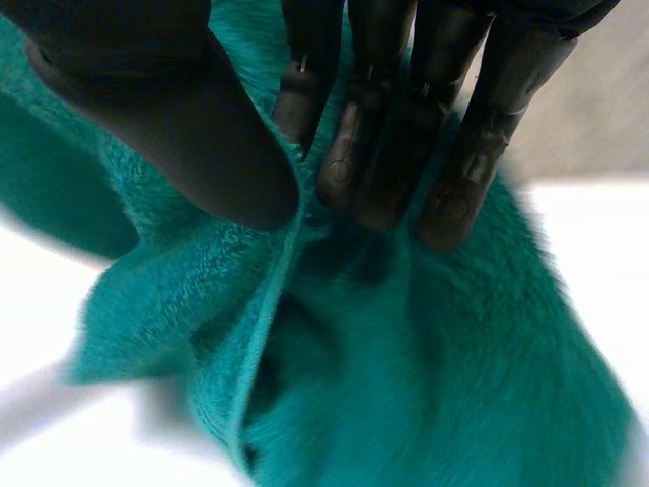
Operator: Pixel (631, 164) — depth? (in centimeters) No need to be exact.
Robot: 53 centimeters
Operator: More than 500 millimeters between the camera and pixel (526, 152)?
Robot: Yes
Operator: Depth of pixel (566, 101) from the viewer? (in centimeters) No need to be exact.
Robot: 55 centimeters
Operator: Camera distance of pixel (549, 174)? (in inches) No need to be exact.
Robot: 23 inches
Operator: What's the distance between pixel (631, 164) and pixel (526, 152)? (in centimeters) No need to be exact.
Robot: 13 centimeters
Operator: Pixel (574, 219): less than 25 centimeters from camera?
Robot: No
